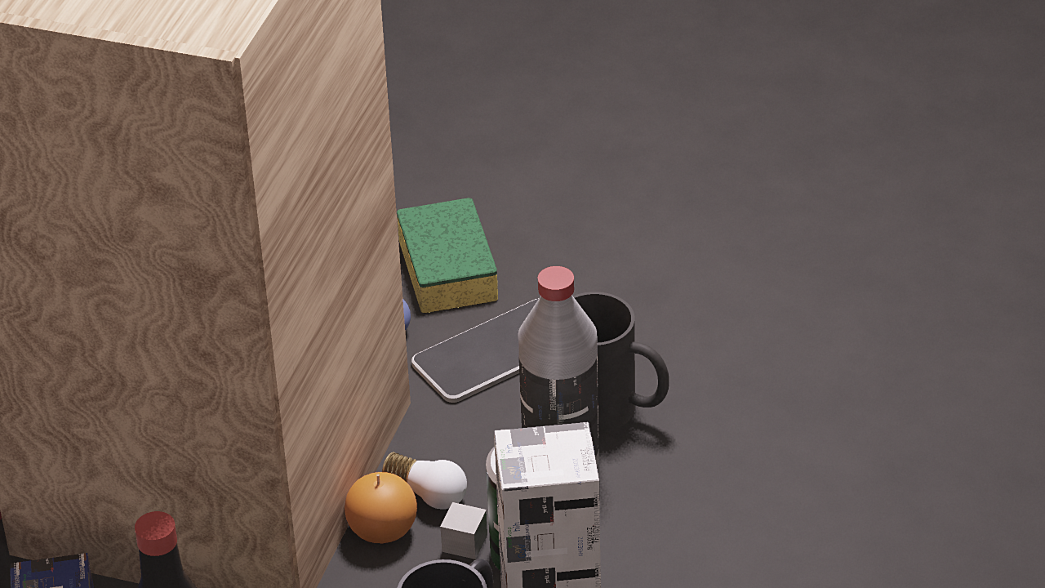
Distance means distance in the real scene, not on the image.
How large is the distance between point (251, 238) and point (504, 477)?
0.897 ft

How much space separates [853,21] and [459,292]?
600 mm

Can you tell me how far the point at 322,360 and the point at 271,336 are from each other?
0.14 meters

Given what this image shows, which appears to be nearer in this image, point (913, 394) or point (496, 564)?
point (496, 564)

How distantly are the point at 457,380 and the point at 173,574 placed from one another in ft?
1.61

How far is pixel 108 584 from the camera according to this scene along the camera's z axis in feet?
7.96

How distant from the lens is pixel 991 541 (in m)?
2.43

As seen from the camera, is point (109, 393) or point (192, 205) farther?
point (109, 393)

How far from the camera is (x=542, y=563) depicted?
225.8 centimetres

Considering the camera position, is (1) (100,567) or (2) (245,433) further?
(1) (100,567)

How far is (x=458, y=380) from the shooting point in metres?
2.59

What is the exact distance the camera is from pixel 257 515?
232.3 centimetres

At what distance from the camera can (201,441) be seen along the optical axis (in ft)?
7.50

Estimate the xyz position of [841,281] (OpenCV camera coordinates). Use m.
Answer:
(0.298, -0.012, 2.696)

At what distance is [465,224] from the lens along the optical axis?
8.913ft

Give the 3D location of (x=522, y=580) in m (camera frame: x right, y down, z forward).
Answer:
(0.000, 0.225, 2.268)

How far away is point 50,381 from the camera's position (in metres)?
2.30
